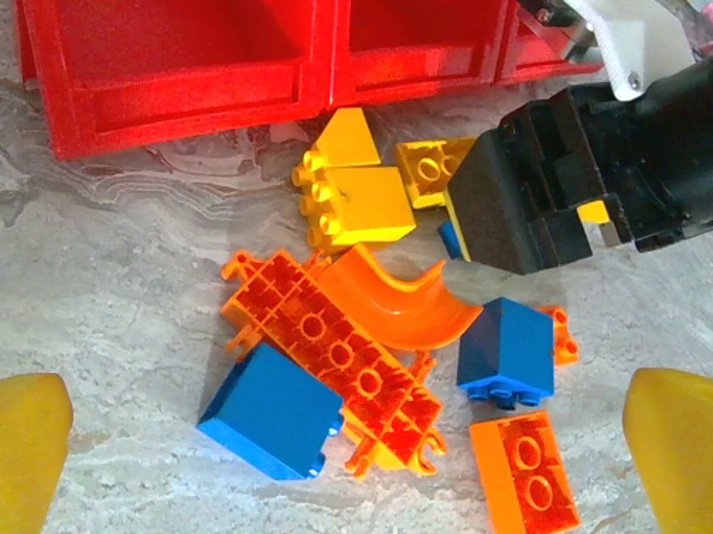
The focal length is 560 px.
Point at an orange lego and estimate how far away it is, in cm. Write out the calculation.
Location: (517, 449)
Endpoints: (484, 486), (563, 466)
Span in the image = √((563 - 484)² + (486 - 466)²) = 81 px
True span ≈ 3.7 cm
Depth = focal length · true span / span in the image = 560 · 3.7 / 81 = 25.6 cm
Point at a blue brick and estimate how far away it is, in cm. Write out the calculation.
Location: (507, 346)
Endpoints: (505, 298), (505, 408)
Span in the image = 408 - 298 = 110 px
True span ≈ 5.2 cm
Depth = focal length · true span / span in the image = 560 · 5.2 / 110 = 26.5 cm
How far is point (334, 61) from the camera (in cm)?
25.9
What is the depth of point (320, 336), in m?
0.223
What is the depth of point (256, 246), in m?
0.255
